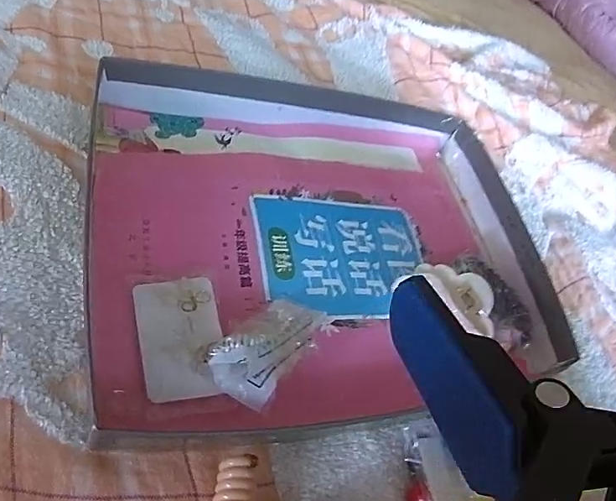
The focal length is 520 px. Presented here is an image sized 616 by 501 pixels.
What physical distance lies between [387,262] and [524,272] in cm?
11.6

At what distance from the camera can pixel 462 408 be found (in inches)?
3.55

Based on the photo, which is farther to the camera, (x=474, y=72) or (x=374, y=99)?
(x=474, y=72)

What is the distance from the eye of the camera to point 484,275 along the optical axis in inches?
12.70

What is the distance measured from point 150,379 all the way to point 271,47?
32.3 centimetres

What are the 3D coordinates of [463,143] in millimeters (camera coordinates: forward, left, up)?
(421, -136, 84)

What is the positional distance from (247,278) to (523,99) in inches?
17.45

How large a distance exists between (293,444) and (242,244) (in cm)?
11.5

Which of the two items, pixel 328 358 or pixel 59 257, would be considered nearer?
pixel 59 257

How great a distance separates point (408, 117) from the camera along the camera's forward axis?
40.3 cm

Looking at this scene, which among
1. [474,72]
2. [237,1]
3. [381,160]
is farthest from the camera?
[474,72]

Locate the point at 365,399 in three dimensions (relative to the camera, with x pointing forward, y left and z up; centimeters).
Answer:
(27.2, -3.4, -8.0)

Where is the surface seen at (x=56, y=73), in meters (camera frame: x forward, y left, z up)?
(0.307, 0.170, 0.119)

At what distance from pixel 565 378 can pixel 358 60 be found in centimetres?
33.9

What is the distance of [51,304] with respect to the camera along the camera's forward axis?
0.228 meters

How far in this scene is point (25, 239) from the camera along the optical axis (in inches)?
9.25

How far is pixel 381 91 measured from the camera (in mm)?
460

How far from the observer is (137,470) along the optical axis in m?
0.201

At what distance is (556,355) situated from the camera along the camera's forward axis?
32.8 cm

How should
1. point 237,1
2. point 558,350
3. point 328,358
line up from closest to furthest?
point 328,358, point 558,350, point 237,1

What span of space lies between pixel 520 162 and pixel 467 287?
249 millimetres

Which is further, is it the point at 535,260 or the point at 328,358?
the point at 535,260

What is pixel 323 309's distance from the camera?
0.291 meters
